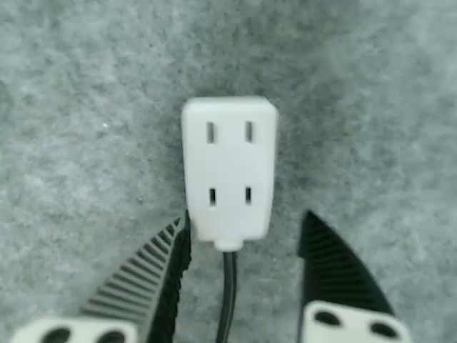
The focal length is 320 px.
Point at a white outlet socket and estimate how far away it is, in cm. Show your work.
Pixel: (229, 167)
Endpoints: (229, 97), (229, 251)
Apparent size = 251 - 97 = 154 px
Actual size: about 5.7 cm
Distance from the camera = focal length * actual size / apparent size = 320 * 5.7 / 154 = 11.8 cm
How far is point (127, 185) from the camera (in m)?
0.127
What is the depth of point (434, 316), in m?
0.157
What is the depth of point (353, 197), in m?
0.137
